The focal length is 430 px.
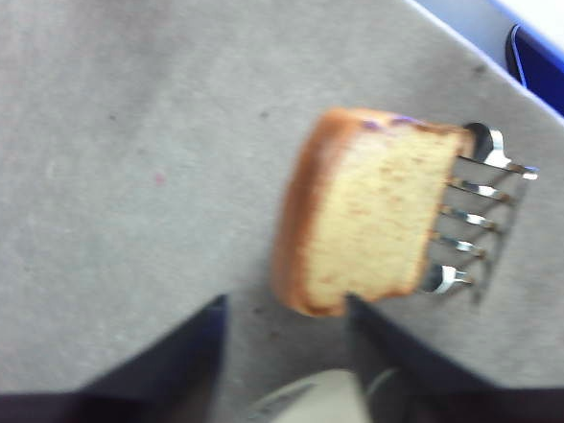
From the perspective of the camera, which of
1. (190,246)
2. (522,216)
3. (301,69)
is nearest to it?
(522,216)

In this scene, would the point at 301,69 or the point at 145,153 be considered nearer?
the point at 301,69

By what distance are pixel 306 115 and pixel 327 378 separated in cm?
19.9

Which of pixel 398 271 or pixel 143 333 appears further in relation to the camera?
pixel 143 333

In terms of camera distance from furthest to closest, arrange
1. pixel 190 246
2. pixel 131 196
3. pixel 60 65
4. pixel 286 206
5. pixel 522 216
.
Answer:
pixel 60 65, pixel 131 196, pixel 190 246, pixel 522 216, pixel 286 206

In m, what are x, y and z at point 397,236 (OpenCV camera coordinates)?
(0.068, 0.015, 0.254)

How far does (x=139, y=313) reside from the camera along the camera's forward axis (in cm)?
44.8

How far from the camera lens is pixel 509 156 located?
0.881 ft

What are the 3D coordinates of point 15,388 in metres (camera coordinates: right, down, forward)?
(-0.355, 0.237, 0.582)

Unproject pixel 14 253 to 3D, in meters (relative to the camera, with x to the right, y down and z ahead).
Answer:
(-0.337, 0.053, 0.555)

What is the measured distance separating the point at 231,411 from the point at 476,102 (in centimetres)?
32.8

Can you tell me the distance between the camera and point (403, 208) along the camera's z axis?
0.25 meters

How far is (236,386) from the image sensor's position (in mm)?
393

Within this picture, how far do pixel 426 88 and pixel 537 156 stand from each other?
81 millimetres

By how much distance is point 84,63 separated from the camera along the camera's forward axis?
0.46m

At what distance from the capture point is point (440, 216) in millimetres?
292

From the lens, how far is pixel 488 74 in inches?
10.70

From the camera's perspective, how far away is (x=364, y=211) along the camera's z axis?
0.702 ft

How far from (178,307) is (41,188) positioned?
23.7 cm

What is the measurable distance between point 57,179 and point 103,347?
0.644ft

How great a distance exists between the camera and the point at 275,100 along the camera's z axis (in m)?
0.35

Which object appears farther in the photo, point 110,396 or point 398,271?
point 398,271

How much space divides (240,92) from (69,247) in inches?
11.13
